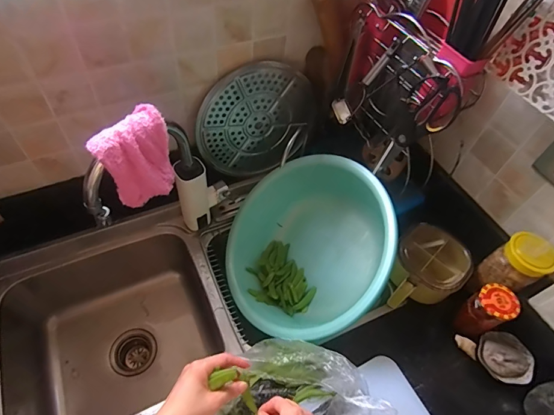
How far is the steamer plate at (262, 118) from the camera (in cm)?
82.1
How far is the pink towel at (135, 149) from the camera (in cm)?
54.3
